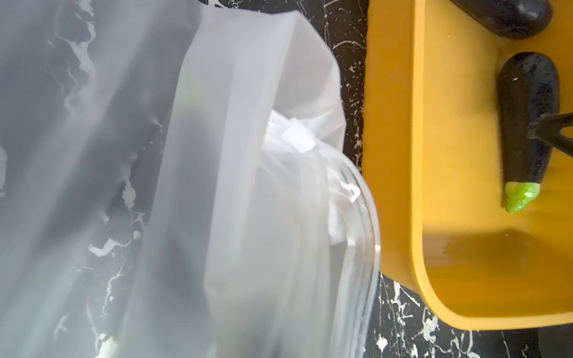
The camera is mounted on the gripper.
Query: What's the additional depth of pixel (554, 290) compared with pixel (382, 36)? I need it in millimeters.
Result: About 50mm.
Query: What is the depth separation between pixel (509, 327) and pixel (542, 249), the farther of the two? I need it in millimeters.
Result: That's about 89mm.
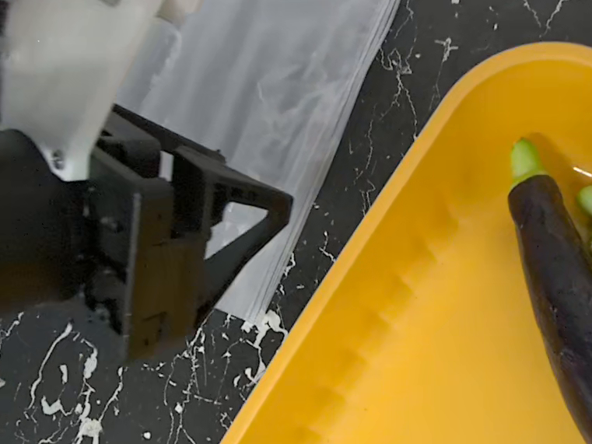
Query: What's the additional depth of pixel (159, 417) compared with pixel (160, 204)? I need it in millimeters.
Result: About 156mm.
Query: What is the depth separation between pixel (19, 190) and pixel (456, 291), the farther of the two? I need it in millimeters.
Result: That's about 102mm.
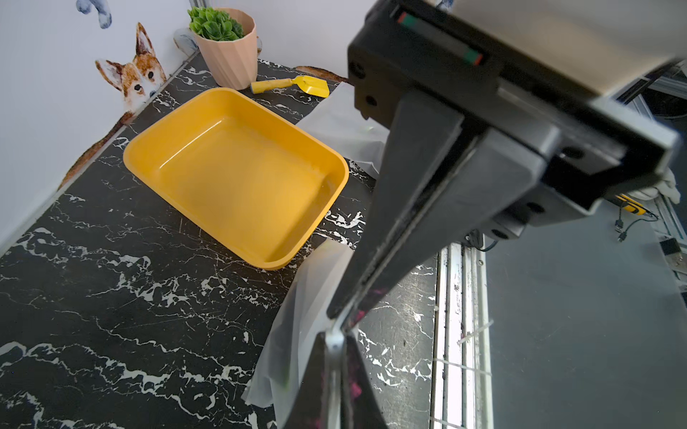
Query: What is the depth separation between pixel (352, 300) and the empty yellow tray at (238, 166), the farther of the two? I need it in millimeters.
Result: That's about 398mm.
